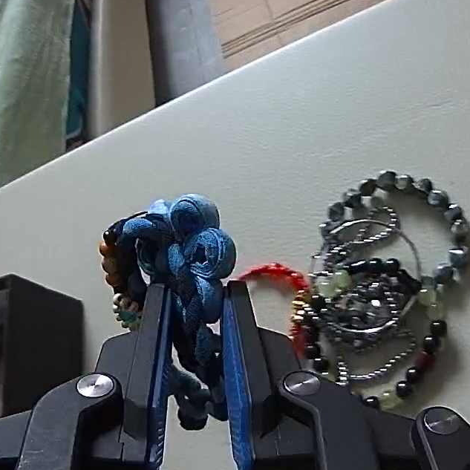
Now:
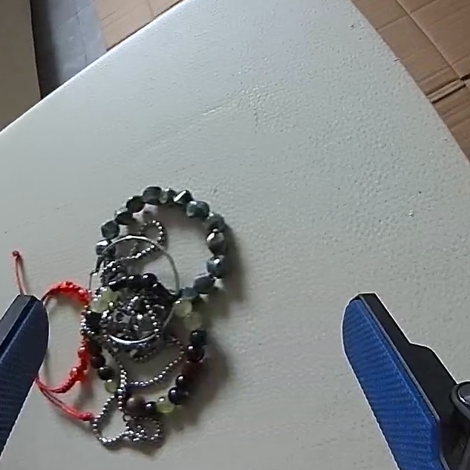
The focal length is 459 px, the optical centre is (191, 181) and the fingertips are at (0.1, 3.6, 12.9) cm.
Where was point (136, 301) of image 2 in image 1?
[374, 288]
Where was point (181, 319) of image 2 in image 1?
[424, 308]
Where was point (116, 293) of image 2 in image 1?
[352, 277]
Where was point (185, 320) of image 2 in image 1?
[429, 309]
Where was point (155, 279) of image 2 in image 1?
[399, 265]
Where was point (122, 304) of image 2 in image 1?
[354, 290]
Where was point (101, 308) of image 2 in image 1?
[327, 293]
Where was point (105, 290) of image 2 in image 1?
[333, 274]
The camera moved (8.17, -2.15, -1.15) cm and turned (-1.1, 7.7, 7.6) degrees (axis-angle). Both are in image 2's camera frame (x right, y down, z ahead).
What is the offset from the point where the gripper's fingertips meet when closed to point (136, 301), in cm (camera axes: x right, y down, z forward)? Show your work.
In image 1: (374, 288)
Lens distortion: too large to triangulate
Depth ≈ 20.1 cm
Right of the camera ≈ -2.5 cm
Down from the camera ≈ 5.4 cm
From the fingertips = (right, down, depth) - fingertips = (-2.5, 5.4, 20.1) - (0.1, 3.6, 12.9) = (-2.6, 1.8, 7.2) cm
Would the fingertips close on that exact spot? no
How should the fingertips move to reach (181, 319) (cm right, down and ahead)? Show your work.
In image 1: (424, 308)
Lens distortion: too large to triangulate
Depth ≈ 19.8 cm
Right of the camera ≈ -0.5 cm
Down from the camera ≈ 6.2 cm
From the fingertips = (right, down, depth) - fingertips = (-0.5, 6.2, 19.8) - (0.1, 3.6, 12.9) = (-0.6, 2.6, 6.9) cm
Would the fingertips close on that exact spot? no
